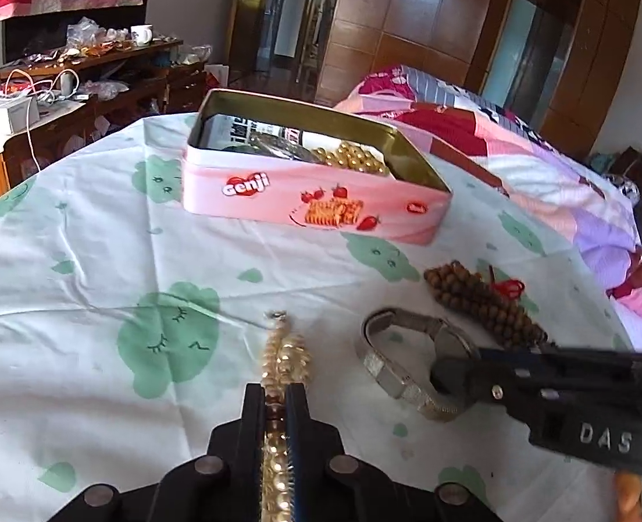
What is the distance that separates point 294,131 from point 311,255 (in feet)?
0.61

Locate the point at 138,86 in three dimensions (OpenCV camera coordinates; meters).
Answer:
(-0.753, -0.788, 1.276)

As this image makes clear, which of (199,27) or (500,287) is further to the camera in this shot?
(199,27)

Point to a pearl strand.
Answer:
[281,360]

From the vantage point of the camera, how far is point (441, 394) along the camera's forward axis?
0.516 feet

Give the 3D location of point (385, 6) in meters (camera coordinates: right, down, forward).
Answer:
(0.606, -2.092, 2.360)

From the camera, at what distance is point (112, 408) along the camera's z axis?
112mm

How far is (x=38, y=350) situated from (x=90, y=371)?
1.10 inches

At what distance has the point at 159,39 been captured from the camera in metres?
1.35

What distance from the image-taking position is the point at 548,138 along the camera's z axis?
2529mm

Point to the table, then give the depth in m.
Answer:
(45,273), 0.148 m

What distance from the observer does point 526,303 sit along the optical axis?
0.26 metres

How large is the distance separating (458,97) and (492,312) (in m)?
1.30

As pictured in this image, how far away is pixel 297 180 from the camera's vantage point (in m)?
0.23

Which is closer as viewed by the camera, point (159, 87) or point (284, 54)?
point (159, 87)

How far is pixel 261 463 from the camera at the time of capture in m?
0.08

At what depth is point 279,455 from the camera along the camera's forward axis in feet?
0.33

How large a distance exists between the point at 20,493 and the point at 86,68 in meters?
1.46

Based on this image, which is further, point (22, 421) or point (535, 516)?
point (535, 516)
